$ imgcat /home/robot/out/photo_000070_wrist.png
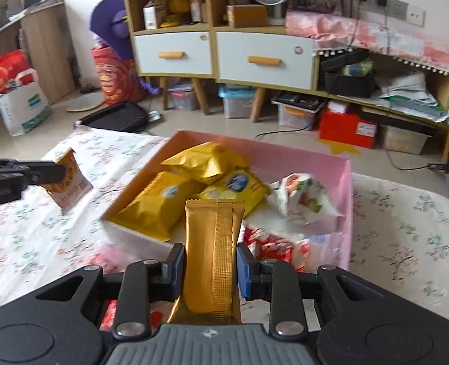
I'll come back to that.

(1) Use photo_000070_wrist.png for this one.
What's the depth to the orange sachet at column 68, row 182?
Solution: 19.5 cm.
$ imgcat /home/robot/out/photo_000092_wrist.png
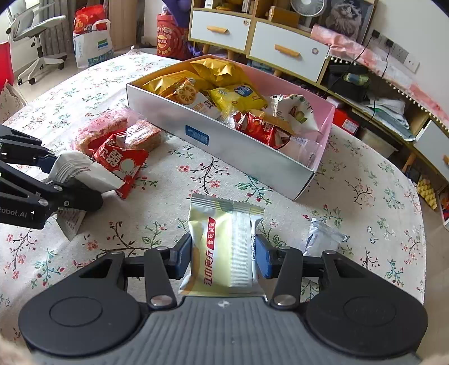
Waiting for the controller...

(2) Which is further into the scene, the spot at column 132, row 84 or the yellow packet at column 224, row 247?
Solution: The spot at column 132, row 84.
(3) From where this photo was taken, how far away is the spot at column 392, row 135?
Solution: 71.9 cm.
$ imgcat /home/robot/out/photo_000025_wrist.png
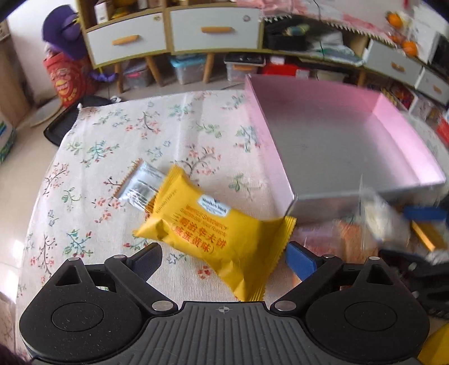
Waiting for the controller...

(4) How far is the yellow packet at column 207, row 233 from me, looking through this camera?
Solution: 14.4 cm.
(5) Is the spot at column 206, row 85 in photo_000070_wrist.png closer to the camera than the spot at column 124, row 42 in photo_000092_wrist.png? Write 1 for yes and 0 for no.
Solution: 1
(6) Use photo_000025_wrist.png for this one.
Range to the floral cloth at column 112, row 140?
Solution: 25.2 cm.
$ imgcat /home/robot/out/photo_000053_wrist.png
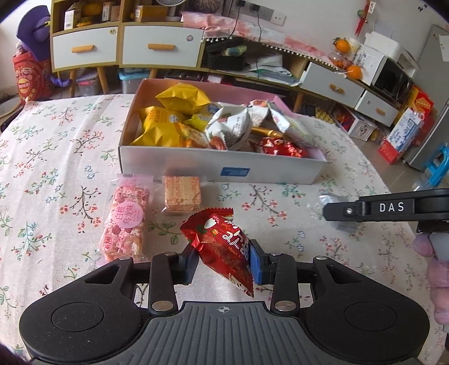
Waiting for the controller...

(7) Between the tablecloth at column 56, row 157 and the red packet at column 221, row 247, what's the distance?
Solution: 25.5 cm.
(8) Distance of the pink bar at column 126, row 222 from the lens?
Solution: 16.1 cm.
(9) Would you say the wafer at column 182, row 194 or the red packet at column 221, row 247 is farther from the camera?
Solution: The wafer.
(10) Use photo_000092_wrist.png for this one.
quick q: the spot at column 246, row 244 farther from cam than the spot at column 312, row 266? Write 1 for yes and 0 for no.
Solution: 1
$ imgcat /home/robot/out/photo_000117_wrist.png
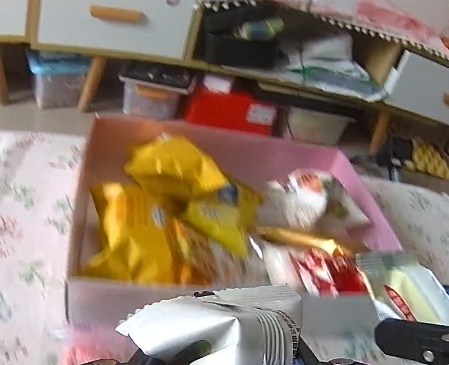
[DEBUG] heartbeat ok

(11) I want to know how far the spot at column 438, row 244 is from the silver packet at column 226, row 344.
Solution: 40.7 cm.
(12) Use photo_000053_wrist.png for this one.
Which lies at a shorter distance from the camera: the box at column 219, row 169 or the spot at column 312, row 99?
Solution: The box at column 219, row 169.
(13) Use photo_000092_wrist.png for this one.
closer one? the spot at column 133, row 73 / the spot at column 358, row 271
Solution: The spot at column 358, row 271.
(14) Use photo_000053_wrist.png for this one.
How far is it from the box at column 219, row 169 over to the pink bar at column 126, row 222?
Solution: 11.3 cm.
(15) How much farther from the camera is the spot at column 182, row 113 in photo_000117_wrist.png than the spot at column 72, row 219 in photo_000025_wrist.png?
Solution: 99.4 cm.
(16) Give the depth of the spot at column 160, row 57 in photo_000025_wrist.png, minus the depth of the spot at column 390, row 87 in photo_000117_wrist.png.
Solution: -30.3 cm.
